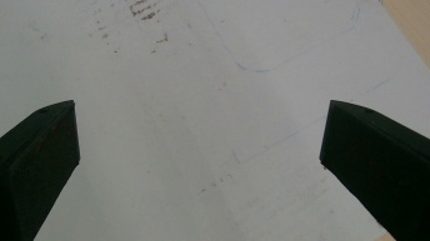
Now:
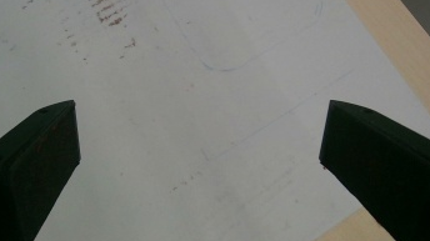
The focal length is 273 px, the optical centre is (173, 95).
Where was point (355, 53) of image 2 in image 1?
[393, 61]
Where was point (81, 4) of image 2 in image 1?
out of view
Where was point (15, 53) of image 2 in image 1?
[46, 41]
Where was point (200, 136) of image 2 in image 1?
[231, 137]
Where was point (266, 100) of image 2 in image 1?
[301, 104]
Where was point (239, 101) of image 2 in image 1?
[272, 103]
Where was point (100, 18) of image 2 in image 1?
[133, 11]
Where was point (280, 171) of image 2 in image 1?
[314, 179]
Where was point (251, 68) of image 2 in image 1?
[286, 70]
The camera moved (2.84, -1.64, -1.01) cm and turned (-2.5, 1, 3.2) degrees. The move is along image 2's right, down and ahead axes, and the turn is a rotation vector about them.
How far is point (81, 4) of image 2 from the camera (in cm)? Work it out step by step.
Same point in image 1: out of view, so can't triangulate
Depth by eye ≈ 32.1 cm
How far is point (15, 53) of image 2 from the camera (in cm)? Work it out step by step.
Same point in image 1: (46, 41)
Lens distortion: small
Without the rotation = (46, 41) rotated by (2.5, -1, -3.2) degrees = (36, 35)
Disparity in x = 36 − 15 = 21 px
Pixels from centre = 36 − 173 = -137 px
Depth = (focal length × move right − pixels from centre × move ahead) ÷ disparity = (273 × 2.84 − (-137) × (-1.01)) ÷ 21 = (775.32 − 138.37) ÷ 21 = 636.95 ÷ 21 = 30.3 cm
